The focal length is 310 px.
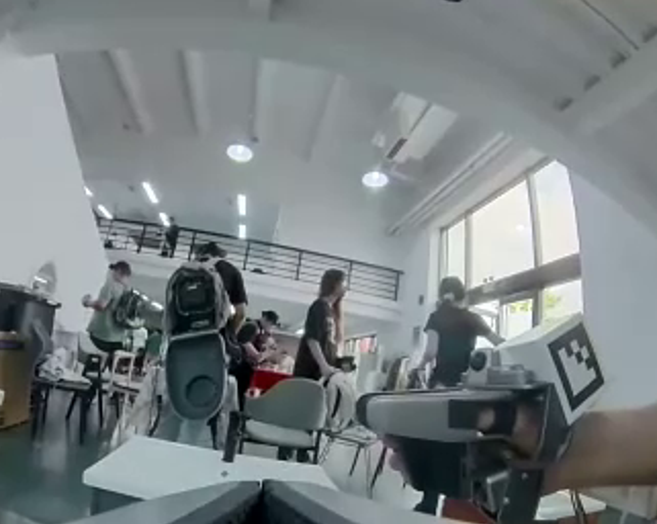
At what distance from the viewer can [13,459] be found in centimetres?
99.6

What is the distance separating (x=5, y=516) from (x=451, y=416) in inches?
71.85

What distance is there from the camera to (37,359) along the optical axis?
157.7 cm

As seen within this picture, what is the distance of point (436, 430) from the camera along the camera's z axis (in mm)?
191

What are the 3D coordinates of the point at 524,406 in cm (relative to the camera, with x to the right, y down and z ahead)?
(15.0, 9.8, 20.1)

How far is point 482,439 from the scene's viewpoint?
7.62 inches

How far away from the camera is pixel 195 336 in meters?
1.480

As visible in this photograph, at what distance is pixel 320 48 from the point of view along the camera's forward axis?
166.1 cm

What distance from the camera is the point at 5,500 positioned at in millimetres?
654

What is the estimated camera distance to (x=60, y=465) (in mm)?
1186

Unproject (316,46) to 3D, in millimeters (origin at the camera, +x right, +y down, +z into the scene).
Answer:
(-24, -1215, 1648)

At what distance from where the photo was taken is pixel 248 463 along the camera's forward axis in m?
0.998

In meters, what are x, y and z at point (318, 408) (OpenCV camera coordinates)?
(-0.040, 0.904, 1.785)

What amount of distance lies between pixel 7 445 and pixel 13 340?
32.54 inches
